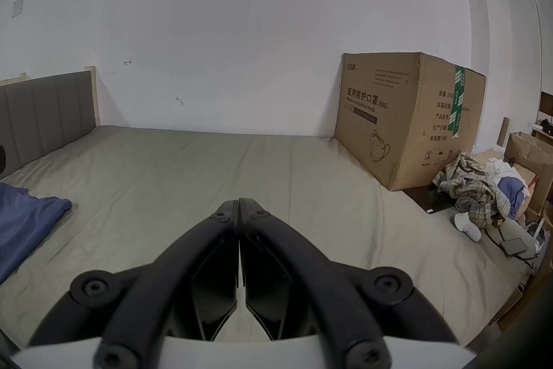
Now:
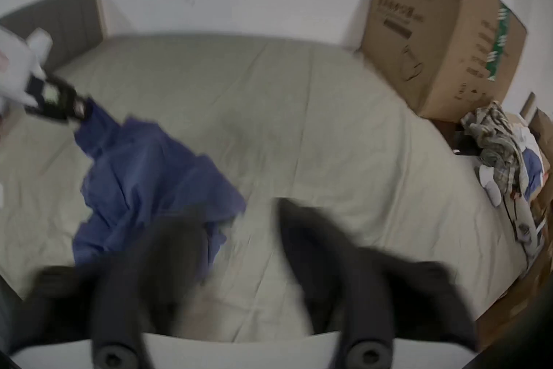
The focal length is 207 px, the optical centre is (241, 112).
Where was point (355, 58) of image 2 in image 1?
[330, 146]
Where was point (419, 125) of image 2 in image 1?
[391, 198]
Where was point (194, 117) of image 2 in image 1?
[194, 217]
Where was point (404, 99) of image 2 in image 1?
[377, 177]
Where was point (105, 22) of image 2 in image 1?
[99, 111]
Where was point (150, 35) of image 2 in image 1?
[141, 129]
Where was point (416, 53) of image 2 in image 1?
[383, 136]
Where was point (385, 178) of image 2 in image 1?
[363, 252]
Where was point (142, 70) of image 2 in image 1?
[138, 167]
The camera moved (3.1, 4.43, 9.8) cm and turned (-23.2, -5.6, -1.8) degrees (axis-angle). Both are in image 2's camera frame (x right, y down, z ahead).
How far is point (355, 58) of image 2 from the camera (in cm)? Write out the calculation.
Same point in image 1: (330, 146)
Lens distortion: too large to triangulate
Estimated depth ≈ 86.2 cm
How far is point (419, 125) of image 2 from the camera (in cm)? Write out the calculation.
Same point in image 1: (391, 198)
Lens distortion: too large to triangulate
Estimated depth ≈ 47.2 cm
